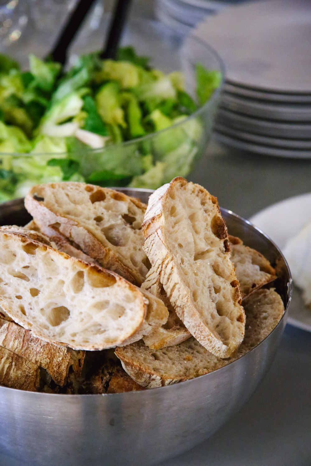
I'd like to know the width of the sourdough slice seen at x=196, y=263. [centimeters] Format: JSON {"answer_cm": 5.4}
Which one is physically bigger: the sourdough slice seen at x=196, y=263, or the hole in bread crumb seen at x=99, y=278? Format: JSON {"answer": "sourdough slice"}
